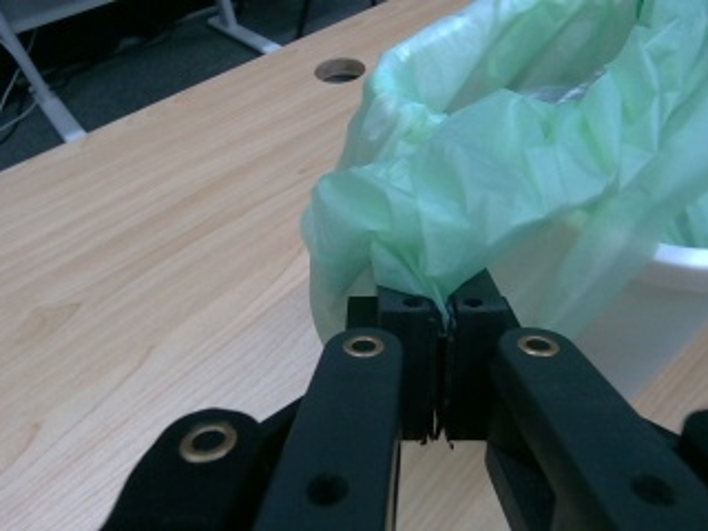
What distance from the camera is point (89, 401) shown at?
262 mm

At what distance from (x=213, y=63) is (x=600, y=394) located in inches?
82.81

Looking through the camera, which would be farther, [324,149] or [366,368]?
[324,149]

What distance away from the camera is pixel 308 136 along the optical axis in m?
0.404

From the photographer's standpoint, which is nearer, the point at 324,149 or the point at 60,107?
the point at 324,149

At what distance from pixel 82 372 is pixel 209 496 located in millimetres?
262

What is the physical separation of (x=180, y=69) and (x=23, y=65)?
500 mm

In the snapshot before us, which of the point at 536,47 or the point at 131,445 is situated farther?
the point at 131,445

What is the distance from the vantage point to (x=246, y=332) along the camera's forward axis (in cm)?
28.1

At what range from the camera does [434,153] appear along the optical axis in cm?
9.6

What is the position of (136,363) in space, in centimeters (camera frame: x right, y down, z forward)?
(-12.1, 5.5, 27.4)

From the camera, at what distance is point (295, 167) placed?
0.378 m

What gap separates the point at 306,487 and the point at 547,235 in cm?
7.0

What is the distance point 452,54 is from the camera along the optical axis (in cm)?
15.9

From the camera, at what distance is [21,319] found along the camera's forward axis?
30.3 centimetres

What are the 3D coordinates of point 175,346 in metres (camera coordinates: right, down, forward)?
(-0.101, 0.046, 0.280)

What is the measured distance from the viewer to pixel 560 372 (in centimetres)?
6.5

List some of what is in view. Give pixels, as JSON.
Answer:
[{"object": "film", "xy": [467, 175]}]
